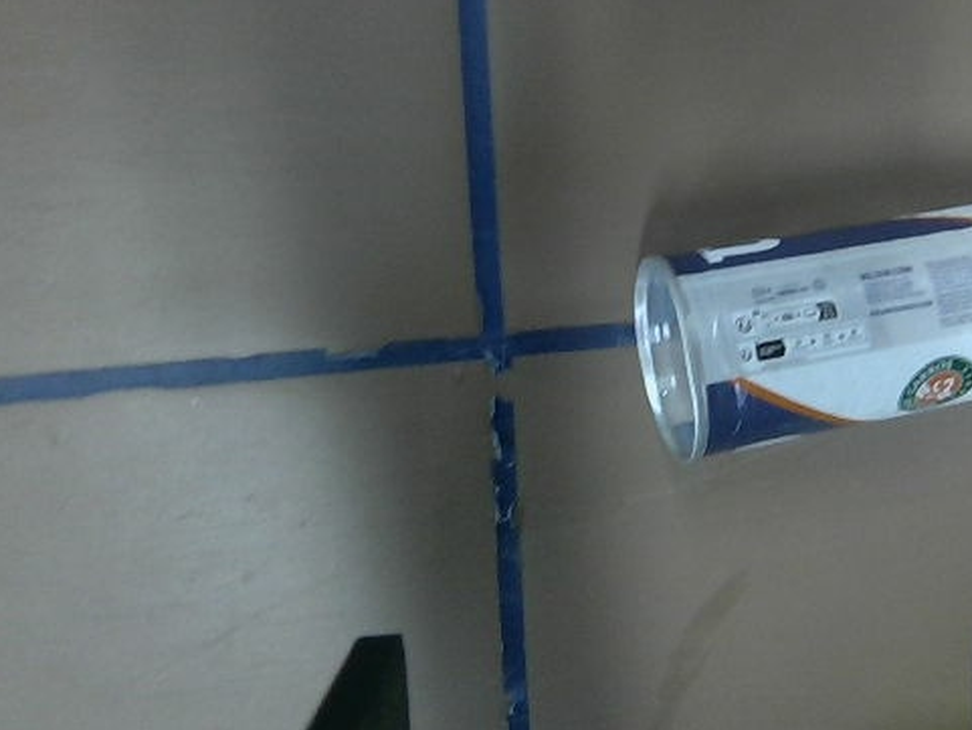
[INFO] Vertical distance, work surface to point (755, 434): 6.8cm
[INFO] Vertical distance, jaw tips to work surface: 21.7cm
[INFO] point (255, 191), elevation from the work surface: 0.0cm
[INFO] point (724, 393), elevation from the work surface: 7.3cm
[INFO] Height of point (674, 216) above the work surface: 0.0cm
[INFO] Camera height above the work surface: 35.1cm
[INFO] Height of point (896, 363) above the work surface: 7.2cm
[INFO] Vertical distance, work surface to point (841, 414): 6.8cm
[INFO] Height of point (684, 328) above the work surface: 6.5cm
